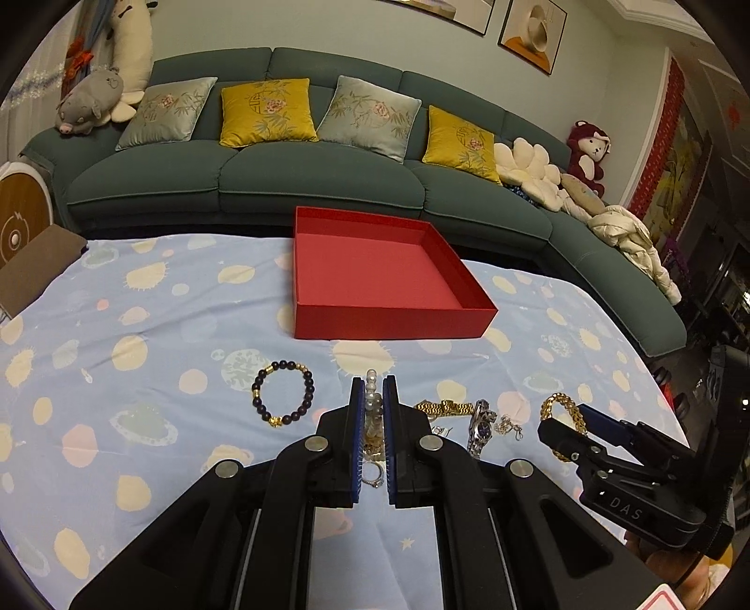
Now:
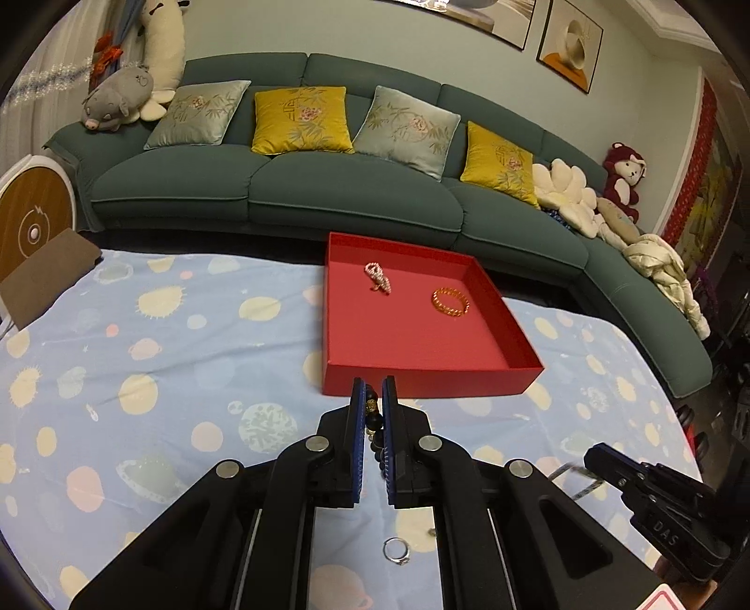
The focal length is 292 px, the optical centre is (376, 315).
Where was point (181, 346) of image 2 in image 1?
[167, 309]
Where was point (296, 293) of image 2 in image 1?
[268, 261]
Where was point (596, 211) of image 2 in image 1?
[560, 187]
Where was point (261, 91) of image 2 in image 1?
[227, 87]
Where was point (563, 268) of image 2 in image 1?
[527, 240]
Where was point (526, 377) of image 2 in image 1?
[481, 319]
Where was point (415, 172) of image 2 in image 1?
[377, 156]
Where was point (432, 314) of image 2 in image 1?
[392, 272]
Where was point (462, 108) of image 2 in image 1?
[423, 93]
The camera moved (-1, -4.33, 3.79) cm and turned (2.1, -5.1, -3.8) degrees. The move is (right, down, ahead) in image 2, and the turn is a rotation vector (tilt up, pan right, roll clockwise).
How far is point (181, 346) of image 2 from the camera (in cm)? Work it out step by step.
In image 1: (167, 309)
Lens distortion: too large to triangulate
Estimated depth: about 25.5 cm
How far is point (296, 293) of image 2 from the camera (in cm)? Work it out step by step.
In image 1: (268, 261)
Lens distortion: too large to triangulate
Estimated depth: about 36.0 cm
